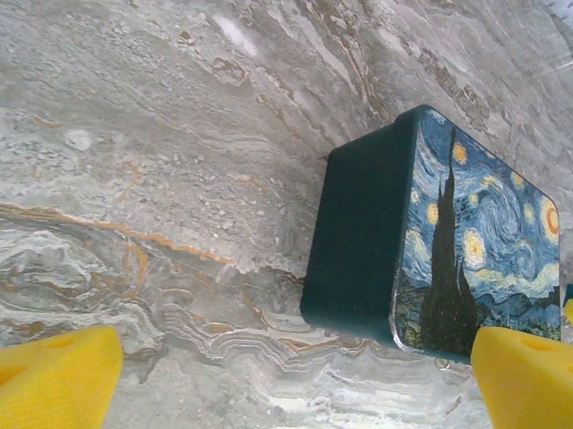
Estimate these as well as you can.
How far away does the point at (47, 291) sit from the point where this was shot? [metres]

0.147

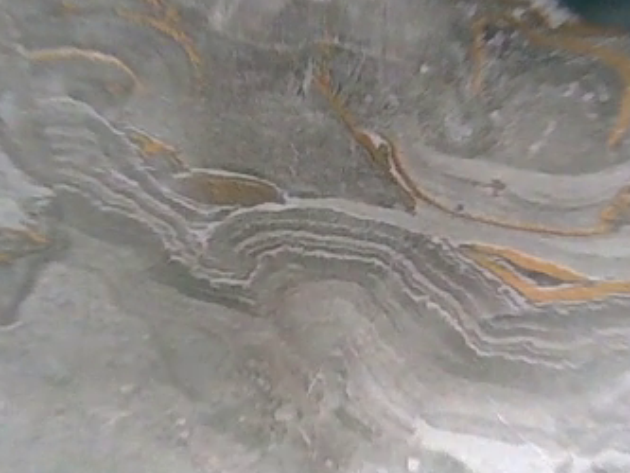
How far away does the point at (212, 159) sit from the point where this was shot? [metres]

0.119

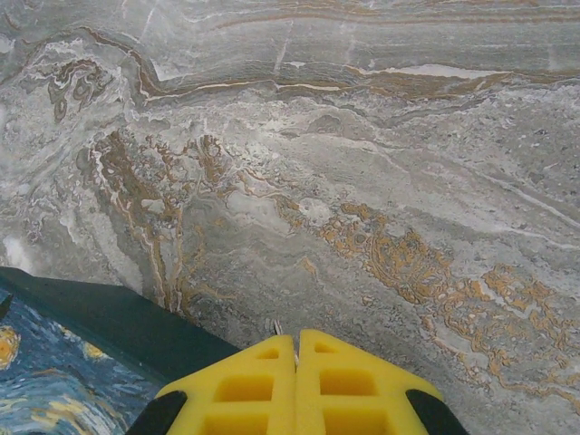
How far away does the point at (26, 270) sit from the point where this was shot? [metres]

0.213

